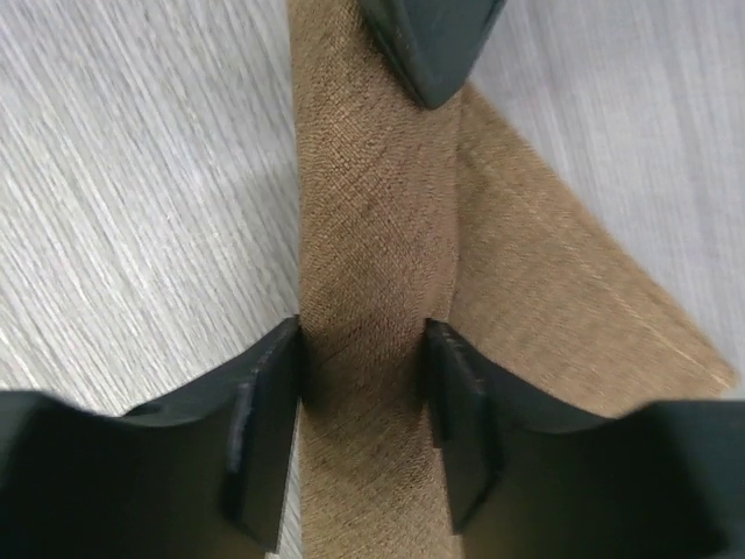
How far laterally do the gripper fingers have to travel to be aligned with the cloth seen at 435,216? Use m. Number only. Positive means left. -0.021
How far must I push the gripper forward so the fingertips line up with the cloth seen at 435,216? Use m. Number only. 0.019
